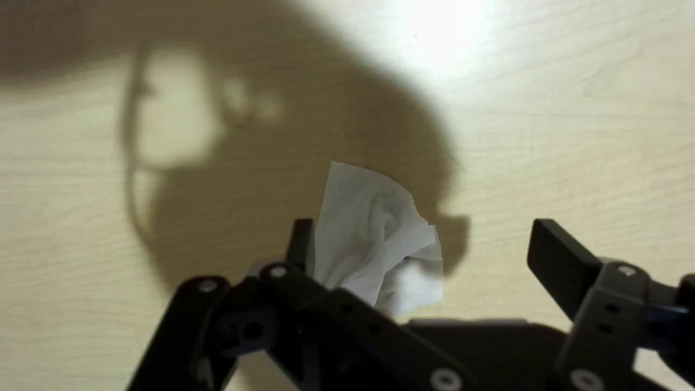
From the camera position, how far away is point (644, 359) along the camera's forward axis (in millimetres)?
330

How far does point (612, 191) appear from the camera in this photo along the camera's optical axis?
0.288 metres

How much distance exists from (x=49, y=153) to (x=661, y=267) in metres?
0.468

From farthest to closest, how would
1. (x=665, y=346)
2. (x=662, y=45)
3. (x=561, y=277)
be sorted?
(x=662, y=45), (x=561, y=277), (x=665, y=346)

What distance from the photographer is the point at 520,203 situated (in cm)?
29.3

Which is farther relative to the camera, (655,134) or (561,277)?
(655,134)

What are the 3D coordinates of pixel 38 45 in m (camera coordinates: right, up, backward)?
(-0.218, 0.106, -0.279)

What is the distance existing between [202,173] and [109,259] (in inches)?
4.32

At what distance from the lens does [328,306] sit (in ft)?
0.305

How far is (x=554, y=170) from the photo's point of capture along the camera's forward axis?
28.6 cm

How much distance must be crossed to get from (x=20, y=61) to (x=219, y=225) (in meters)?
0.179

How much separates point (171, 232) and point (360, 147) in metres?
0.161

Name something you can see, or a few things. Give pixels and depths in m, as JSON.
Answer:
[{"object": "white cloth", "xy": [374, 237], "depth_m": 0.299}]

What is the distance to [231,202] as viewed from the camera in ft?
0.989

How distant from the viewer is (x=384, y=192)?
29.3 centimetres

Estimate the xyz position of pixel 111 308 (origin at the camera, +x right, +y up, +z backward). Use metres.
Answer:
(-0.198, -0.093, -0.331)

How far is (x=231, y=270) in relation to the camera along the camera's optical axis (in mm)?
316

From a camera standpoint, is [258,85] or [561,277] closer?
[561,277]
